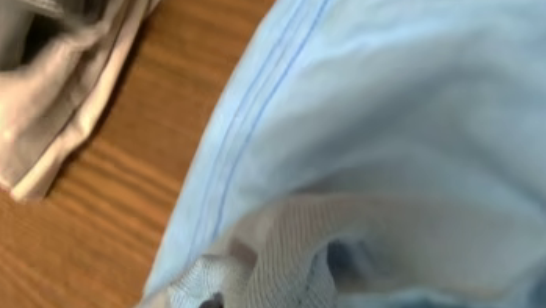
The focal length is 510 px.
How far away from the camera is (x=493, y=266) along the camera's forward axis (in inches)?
6.11

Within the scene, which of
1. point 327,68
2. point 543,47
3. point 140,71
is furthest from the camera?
point 140,71

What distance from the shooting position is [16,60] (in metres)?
0.16

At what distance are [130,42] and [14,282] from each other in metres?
0.12

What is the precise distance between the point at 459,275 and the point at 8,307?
18.8 cm

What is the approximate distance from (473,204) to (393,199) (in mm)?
24

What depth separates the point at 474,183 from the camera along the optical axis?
6.33 inches

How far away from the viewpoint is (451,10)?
158 mm

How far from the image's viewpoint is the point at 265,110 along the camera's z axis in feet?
0.59

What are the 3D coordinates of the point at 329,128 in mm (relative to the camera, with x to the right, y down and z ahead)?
(19, -8, 172)

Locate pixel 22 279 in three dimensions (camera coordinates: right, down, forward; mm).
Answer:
(-111, 55, 218)

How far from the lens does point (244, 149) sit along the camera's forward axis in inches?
7.16

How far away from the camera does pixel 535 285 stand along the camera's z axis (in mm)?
151

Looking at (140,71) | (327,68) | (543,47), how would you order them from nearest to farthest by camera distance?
(543,47) → (327,68) → (140,71)

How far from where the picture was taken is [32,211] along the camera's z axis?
0.22m

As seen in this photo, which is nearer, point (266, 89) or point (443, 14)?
point (443, 14)

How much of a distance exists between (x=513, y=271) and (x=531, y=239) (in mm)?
10

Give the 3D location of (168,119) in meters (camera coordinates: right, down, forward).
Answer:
(-0.041, -0.013, 0.197)

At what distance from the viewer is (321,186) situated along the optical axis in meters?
0.18

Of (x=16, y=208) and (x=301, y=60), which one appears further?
(x=16, y=208)

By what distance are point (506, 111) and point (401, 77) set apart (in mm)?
32

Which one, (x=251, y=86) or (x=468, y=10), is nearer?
(x=468, y=10)
